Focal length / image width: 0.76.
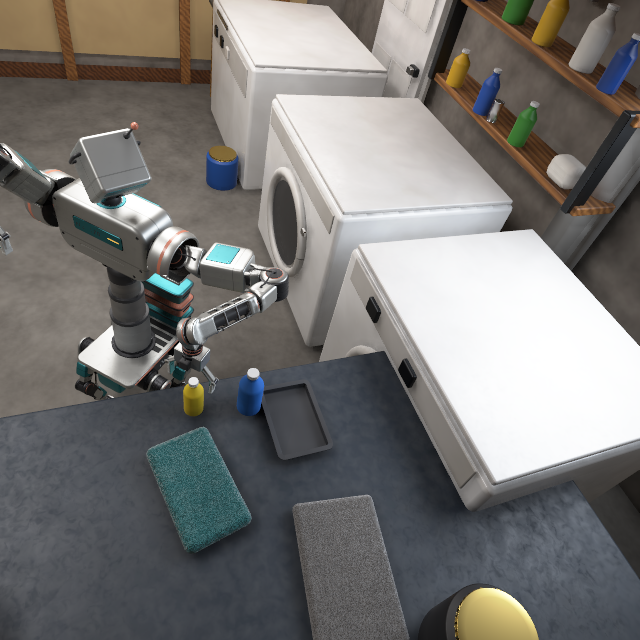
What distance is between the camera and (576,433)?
182.2cm

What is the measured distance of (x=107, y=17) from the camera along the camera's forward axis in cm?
466.1

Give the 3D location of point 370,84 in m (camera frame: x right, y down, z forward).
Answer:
(0.394, -1.837, 3.859)

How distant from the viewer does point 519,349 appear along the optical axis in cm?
205.9

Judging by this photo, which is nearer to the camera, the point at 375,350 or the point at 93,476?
the point at 93,476

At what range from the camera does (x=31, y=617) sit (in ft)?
4.35

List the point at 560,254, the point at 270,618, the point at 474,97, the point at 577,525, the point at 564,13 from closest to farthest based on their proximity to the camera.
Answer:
the point at 270,618, the point at 577,525, the point at 564,13, the point at 560,254, the point at 474,97

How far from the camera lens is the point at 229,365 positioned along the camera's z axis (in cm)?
301.1

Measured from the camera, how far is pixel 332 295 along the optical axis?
287.2cm

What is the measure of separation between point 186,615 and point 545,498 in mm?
1310

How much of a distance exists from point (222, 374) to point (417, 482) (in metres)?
1.52

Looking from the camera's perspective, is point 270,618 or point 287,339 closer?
point 270,618

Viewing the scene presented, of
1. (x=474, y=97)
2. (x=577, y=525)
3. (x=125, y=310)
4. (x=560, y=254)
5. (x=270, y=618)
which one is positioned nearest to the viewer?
(x=270, y=618)

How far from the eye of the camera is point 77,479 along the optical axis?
5.194 ft

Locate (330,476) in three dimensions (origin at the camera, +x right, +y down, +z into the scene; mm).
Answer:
(37, 553, 1748)

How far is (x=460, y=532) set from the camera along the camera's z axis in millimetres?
1700

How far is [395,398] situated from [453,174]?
1.52 m

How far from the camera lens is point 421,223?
2.66 meters

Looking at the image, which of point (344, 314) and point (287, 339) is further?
point (287, 339)

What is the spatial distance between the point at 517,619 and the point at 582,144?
102.57 inches

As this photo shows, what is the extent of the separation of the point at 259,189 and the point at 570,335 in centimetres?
290.2

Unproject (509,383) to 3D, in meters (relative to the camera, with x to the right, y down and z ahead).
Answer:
(0.737, 0.247, 1.924)

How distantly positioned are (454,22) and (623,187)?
1535 millimetres
